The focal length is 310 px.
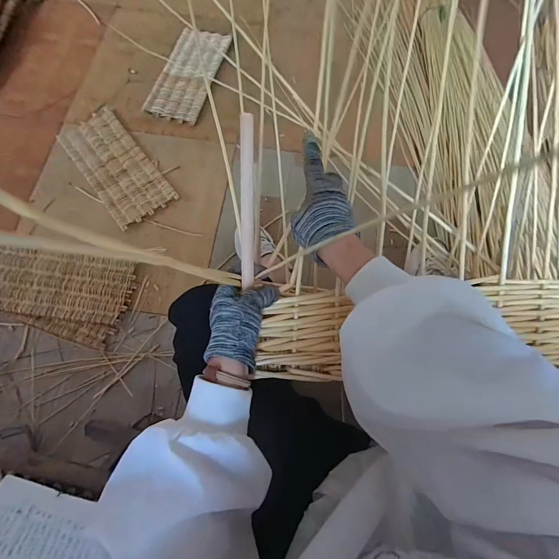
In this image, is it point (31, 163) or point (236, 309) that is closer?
point (236, 309)

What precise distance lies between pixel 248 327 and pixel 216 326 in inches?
1.40

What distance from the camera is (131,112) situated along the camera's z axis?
107.6cm

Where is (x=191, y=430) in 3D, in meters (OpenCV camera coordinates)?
(-0.078, 0.135, 0.275)

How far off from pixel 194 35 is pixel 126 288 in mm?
1032

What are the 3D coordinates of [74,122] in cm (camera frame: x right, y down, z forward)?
(-71.7, -55.1, 108.2)

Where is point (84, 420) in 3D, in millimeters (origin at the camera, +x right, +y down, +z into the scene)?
(-485, 351, 768)

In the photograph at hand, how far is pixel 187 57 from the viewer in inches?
45.79

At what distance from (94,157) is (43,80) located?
16.02 inches

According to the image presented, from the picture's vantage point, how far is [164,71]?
1.154 metres

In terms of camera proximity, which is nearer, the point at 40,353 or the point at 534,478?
the point at 534,478

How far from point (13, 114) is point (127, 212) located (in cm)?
59.2

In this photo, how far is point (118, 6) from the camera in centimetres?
130.0

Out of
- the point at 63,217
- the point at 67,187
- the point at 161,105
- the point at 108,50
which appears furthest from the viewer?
the point at 108,50

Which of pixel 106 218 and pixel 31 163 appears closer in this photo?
pixel 106 218

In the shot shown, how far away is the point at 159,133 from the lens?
1057 millimetres

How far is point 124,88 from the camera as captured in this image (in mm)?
1115

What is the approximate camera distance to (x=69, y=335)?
0.831 meters

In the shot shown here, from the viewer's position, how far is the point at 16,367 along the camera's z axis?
0.827 metres

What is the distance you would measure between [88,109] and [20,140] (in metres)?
0.243

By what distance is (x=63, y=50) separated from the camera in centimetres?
116.0

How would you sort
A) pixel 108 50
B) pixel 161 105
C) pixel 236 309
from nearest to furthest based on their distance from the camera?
1. pixel 236 309
2. pixel 161 105
3. pixel 108 50

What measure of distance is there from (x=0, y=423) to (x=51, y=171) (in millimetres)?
762
